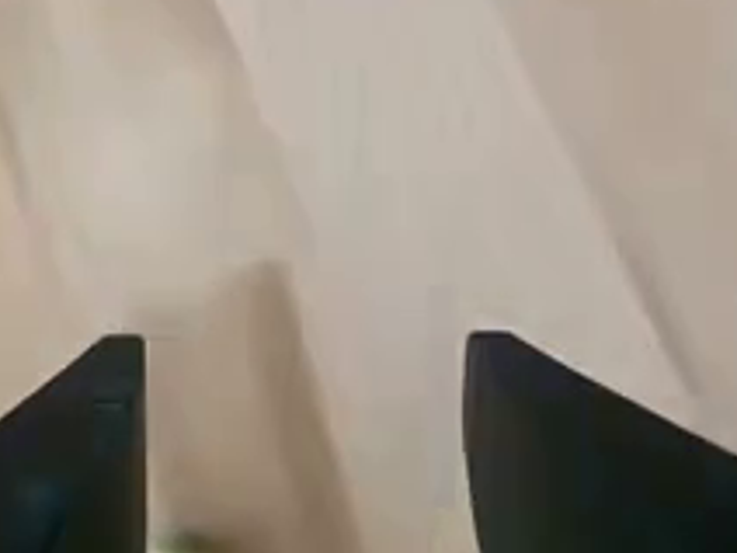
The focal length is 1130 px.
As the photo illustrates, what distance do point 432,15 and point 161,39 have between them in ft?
0.156

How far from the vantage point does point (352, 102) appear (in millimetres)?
193

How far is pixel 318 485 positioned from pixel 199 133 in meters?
0.062

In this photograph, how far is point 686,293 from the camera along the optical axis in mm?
189

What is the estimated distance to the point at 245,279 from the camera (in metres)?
0.189

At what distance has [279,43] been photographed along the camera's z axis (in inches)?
7.66

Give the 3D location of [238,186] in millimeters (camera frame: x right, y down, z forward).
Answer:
(-23, -16, 191)

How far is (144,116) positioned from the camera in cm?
19.3

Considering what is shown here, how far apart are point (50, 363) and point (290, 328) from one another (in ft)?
0.134

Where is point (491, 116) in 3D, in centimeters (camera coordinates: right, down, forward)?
(2.0, -2.7, 19.3)

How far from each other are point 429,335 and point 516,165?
0.032m

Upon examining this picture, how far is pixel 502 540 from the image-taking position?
0.324ft

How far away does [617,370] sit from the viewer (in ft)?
0.614

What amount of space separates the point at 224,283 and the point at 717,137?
3.33 inches

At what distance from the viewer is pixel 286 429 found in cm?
18.5

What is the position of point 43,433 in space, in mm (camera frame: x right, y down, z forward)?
(-24, 11, 80)

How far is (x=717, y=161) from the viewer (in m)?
0.192
